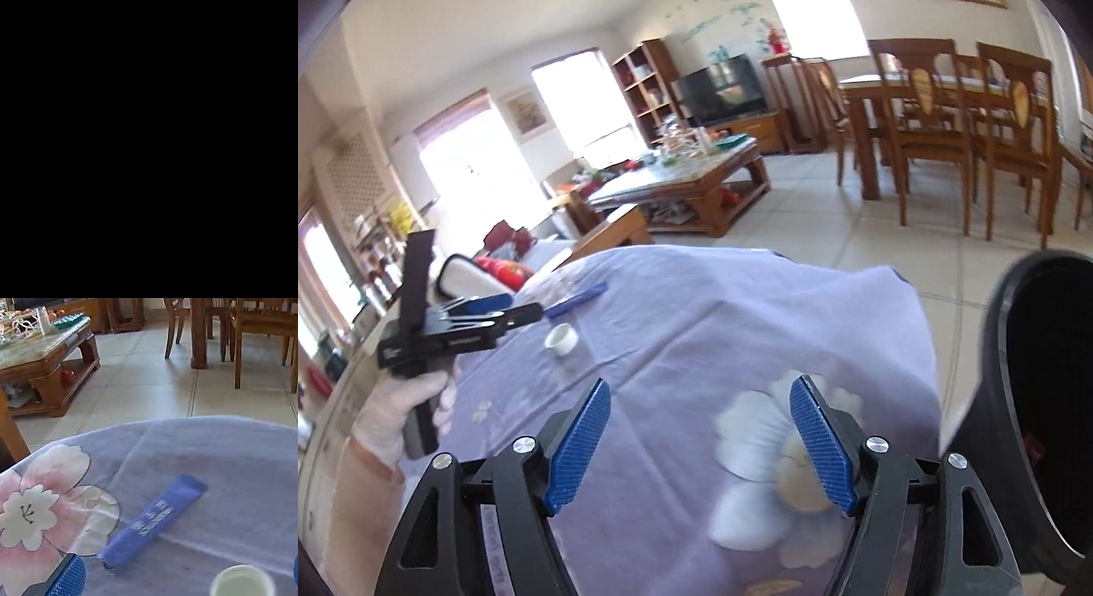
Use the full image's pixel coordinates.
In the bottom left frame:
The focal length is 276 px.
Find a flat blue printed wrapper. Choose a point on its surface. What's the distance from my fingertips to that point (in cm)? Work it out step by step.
Where the fingertips would meet: at (188, 553), depth ≈ 13.1 cm
Flat blue printed wrapper: at (150, 523), depth ≈ 19.4 cm
Forward = object depth − fingertip depth = 19.4 − 13.1 = 6.3 cm
Right of the fingertips ≈ -2.7 cm
Down from the fingertips ≈ -0.5 cm
Straight-line distance = √(forward² + right² + down²) = √(6.3² + (-2.7)² + (-0.5)²) = 6.9 cm
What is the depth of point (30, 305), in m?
2.590
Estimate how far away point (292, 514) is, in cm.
19.1
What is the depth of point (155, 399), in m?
1.676
